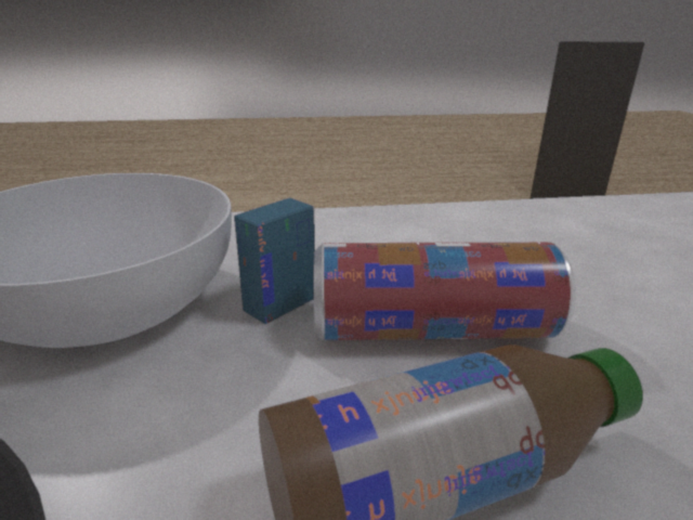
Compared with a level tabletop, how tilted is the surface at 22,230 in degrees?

66 deg.

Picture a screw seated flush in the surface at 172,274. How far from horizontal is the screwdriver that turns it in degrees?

7 deg.

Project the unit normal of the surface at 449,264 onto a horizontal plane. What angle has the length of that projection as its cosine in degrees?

60 deg.

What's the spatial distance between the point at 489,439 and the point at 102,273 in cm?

17.4 cm.

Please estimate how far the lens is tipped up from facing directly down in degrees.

63 deg.

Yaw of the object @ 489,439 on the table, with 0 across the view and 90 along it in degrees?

22 deg.

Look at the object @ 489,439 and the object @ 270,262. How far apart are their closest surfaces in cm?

10.4 cm.

